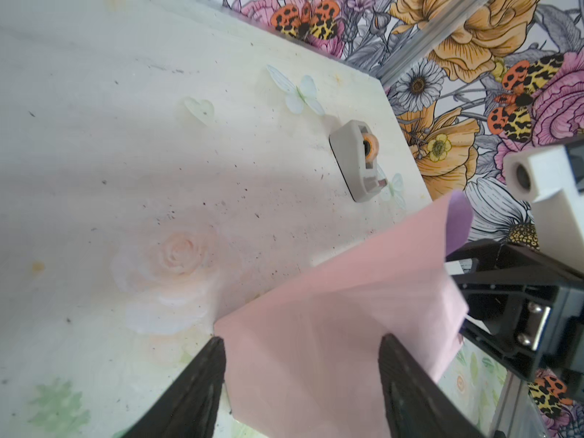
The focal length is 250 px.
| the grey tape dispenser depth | 39 cm |
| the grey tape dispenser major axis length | 12 cm |
